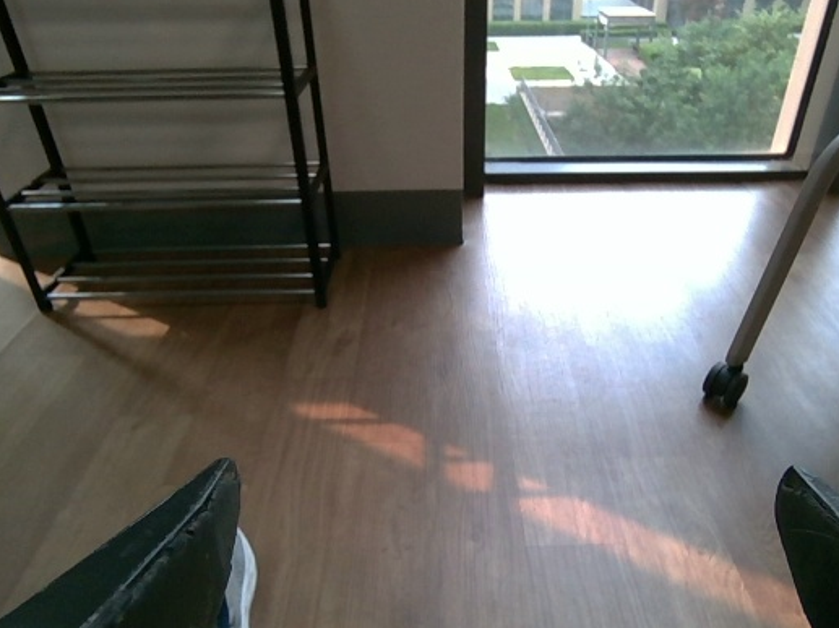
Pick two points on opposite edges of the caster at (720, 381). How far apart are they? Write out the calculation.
Physical span ≈ 5.3 cm
Edges: (706, 375), (743, 391)
Span in pixels = √((743 − 706)² + (391 − 375)²) = 40 px
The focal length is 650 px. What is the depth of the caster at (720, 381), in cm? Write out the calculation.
Depth = focal length × physical span ÷ span in pixels = 650 × 5.3 ÷ 40 = 86.1 cm
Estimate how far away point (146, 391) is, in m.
0.92
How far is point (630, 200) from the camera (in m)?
1.56
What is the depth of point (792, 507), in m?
0.10
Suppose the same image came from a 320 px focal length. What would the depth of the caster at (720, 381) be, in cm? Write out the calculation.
Depth = focal length × physical span ÷ span in pixels = 320 × 5.3 ÷ 40 = 42.4 cm
